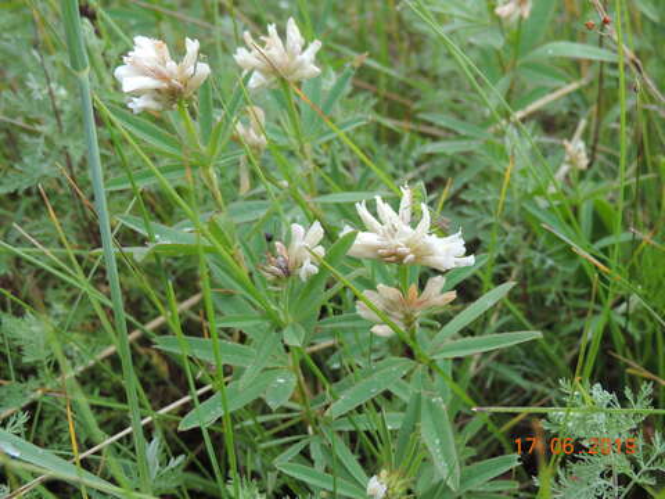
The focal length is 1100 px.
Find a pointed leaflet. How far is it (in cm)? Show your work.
Location: (484, 344)
Endpoints: (434, 355), (539, 333)
Size in the image = sqrt((539 - 434)**2 + (355 - 333)**2) = 107 px
Actual size ~ 3.0 cm
Distance = focal length * actual size / size in the image = 1100 * 3.0 / 107 = 30.8 cm
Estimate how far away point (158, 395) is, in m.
0.40
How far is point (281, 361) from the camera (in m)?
0.32
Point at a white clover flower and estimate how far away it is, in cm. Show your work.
Location: (406, 239)
Endpoints: (345, 228), (474, 259)
Size in the image = sqrt((474 - 345)**2 + (259 - 228)**2) = 133 px
Actual size ~ 3.5 cm
Distance = focal length * actual size / size in the image = 1100 * 3.5 / 133 = 28.9 cm
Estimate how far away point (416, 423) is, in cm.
30.0
